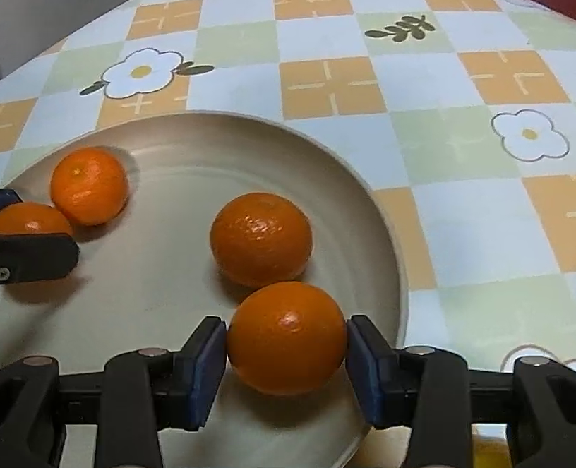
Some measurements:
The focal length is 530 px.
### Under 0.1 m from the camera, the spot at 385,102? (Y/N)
N

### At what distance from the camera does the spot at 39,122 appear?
0.300 m

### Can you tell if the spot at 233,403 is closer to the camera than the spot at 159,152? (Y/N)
Y

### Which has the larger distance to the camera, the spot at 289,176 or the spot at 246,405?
The spot at 289,176

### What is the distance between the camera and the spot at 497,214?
0.219 m

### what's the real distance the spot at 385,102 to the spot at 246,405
0.176 m

